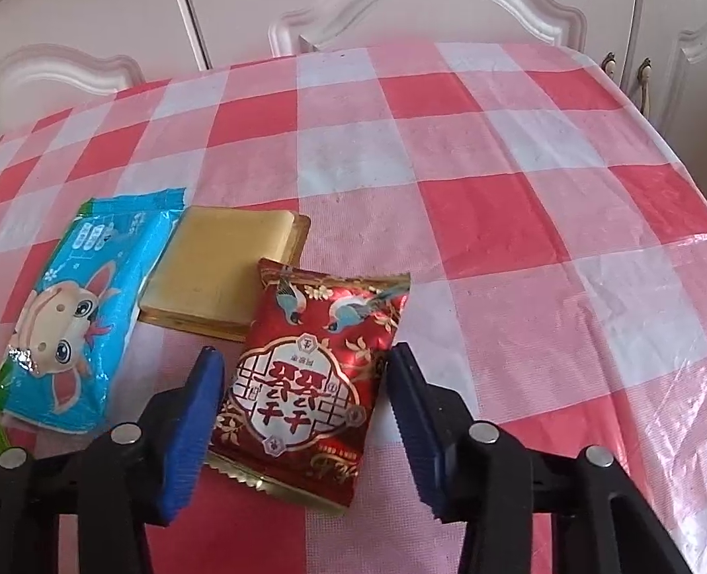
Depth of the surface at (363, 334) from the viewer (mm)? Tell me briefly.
The distance between the lens and the surface at (363, 334) is 125mm.
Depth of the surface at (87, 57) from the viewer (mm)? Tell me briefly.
The distance between the lens and the surface at (87, 57) is 266mm.
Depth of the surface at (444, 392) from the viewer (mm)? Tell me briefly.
The distance between the lens and the surface at (444, 392) is 99mm.
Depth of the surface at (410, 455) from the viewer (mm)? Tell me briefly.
The distance between the lens and the surface at (410, 455) is 95mm.
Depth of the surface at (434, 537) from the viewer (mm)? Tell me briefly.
The distance between the lens and the surface at (434, 537) is 100mm.
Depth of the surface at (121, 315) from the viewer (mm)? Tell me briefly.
The distance between the lens and the surface at (121, 315) is 133mm.
